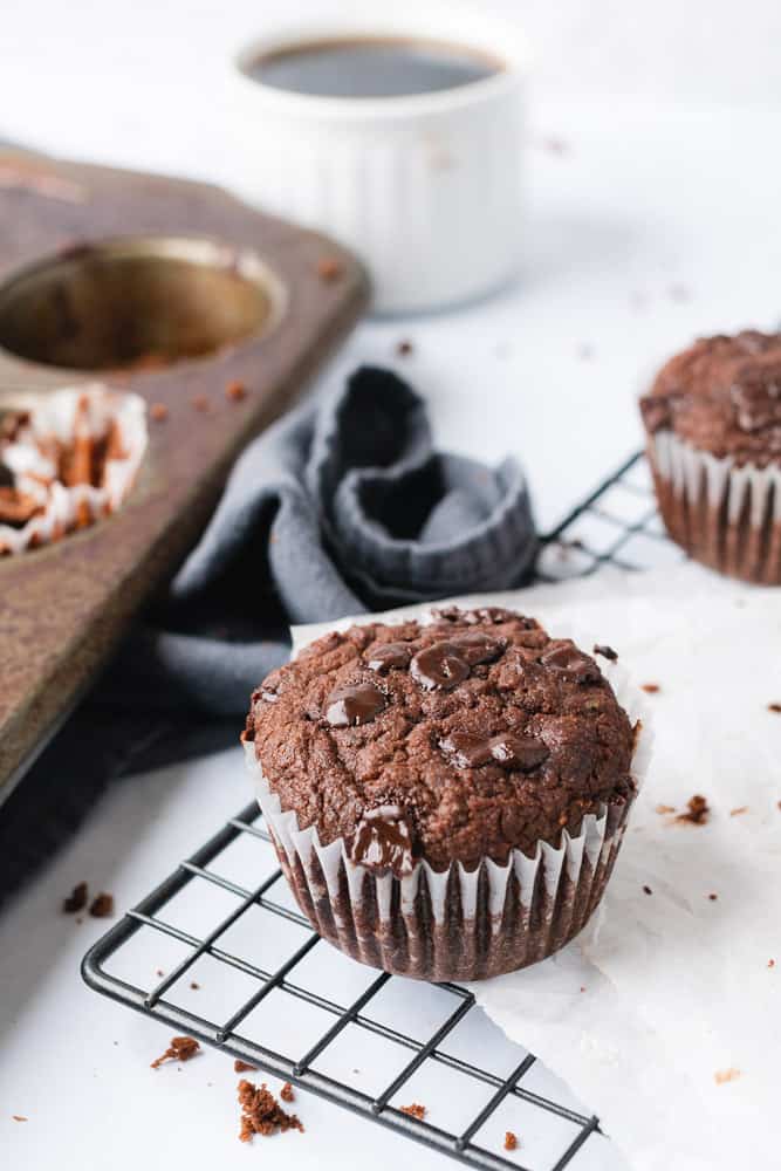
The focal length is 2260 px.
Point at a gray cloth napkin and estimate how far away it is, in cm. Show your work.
Pixel: (323, 546)
Edge pixels: (98, 690), (513, 461)
Size in the image = sqrt((513 - 98)**2 + (690 - 461)**2) = 474 px
Physical size ~ 10.8 cm
Distance from the camera = focal length * physical size / size in the image = 2260 * 10.8 / 474 = 51.5 cm
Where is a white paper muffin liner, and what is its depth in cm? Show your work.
Pixel: (458, 896)
Edge pixels: (307, 913), (616, 854)
Size in the image = sqrt((616 - 307)**2 + (913 - 854)**2) = 315 px
Physical size ~ 5.7 cm
Distance from the camera = focal length * physical size / size in the image = 2260 * 5.7 / 315 = 40.9 cm
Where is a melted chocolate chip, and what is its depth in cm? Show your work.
Pixel: (494, 751)
Edge pixels: (439, 746), (548, 753)
Size in the image = sqrt((548 - 439)**2 + (753 - 746)**2) = 109 px
Physical size ~ 2.0 cm
Distance from the camera = focal length * physical size / size in the image = 2260 * 2.0 / 109 = 41.5 cm
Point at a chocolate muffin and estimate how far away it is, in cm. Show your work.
Pixel: (444, 791)
Edge pixels: (247, 734), (619, 836)
Size in the image = sqrt((619 - 247)**2 + (836 - 734)**2) = 386 px
Physical size ~ 7.0 cm
Distance from the camera = focal length * physical size / size in the image = 2260 * 7.0 / 386 = 41.0 cm
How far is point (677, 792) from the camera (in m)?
0.455
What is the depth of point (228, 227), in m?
0.670
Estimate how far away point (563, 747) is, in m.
0.410
